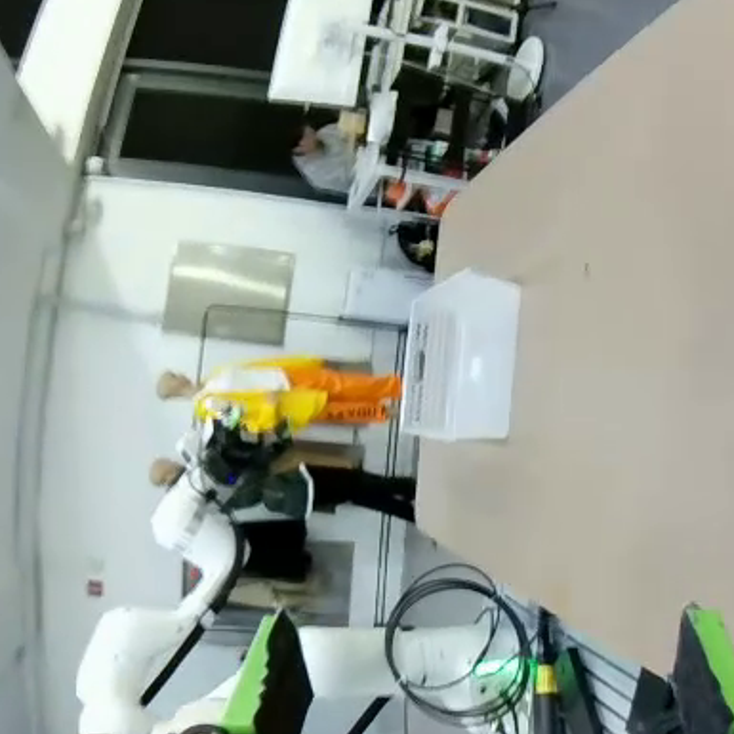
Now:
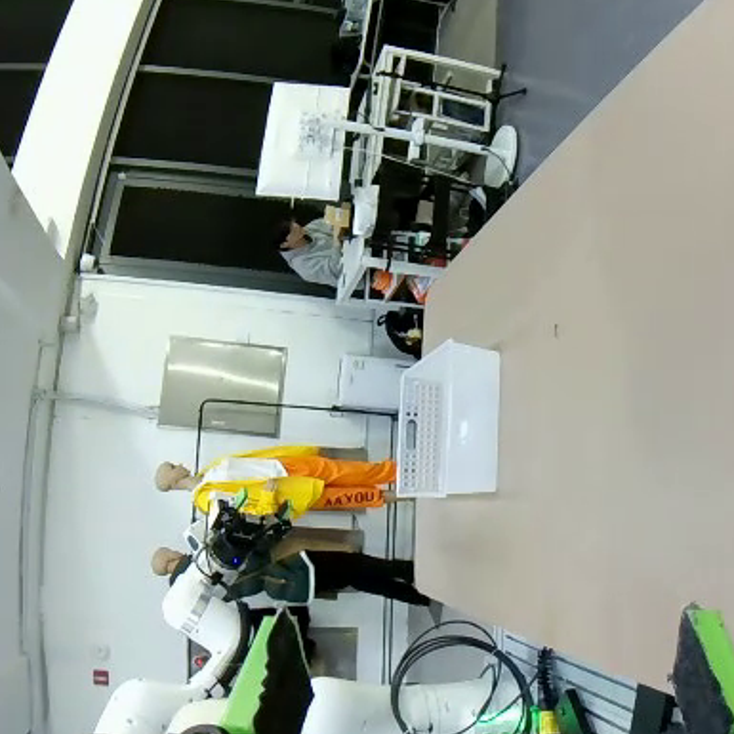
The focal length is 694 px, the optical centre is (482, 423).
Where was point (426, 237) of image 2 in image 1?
[443, 147]
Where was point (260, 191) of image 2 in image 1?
[273, 95]
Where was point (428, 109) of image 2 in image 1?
[452, 17]
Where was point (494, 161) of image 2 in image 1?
[519, 72]
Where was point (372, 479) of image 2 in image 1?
[376, 393]
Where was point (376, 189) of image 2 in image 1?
[394, 96]
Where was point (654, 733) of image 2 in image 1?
[658, 710]
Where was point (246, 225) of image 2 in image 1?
[258, 129]
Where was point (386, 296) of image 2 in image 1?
[399, 205]
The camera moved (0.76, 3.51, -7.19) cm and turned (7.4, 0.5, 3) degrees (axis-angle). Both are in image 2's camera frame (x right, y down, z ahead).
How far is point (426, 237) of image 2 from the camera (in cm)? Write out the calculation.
Match in image 1: (443, 147)
Lens distortion: too large to triangulate
Estimated depth ~ 326.9 cm
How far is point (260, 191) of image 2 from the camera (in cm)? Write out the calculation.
Match in image 1: (273, 95)
Lens distortion: too large to triangulate
Estimated depth ~ 305.3 cm
